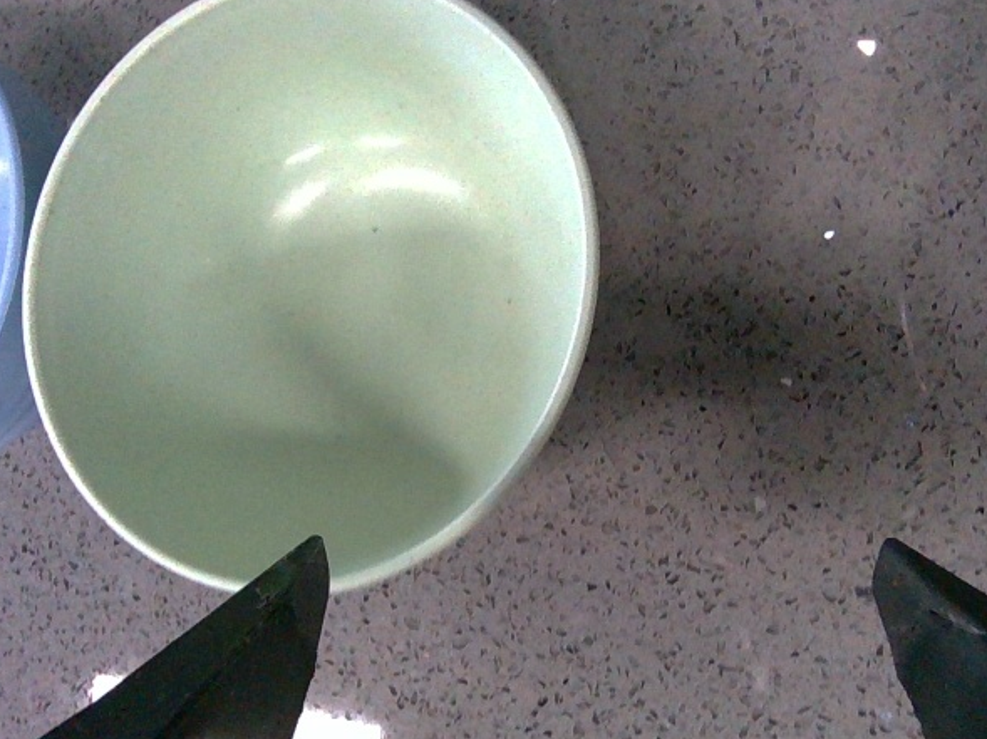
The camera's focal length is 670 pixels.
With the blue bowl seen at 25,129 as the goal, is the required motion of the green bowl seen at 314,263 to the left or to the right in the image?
left

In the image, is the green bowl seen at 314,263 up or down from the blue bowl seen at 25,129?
down

